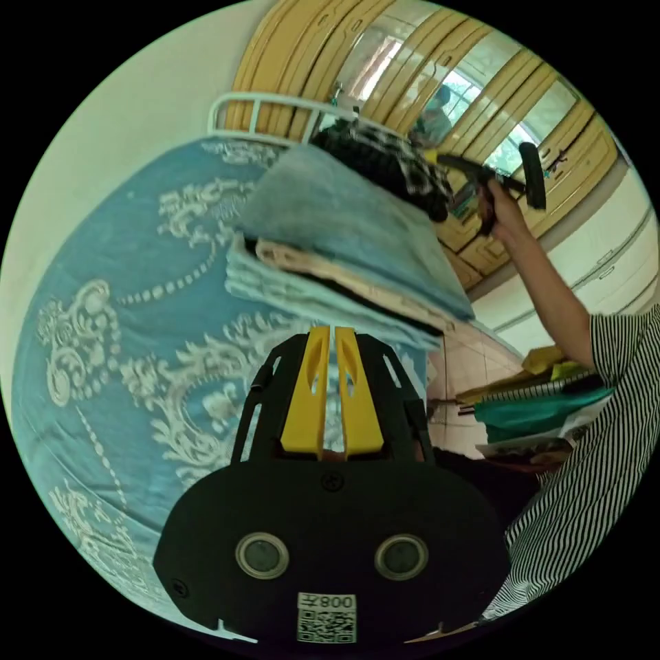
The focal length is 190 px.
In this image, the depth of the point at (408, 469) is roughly 2 inches.
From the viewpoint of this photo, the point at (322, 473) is 2 inches away.
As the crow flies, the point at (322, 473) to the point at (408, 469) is 1 inch.
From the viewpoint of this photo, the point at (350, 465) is 2 inches away.
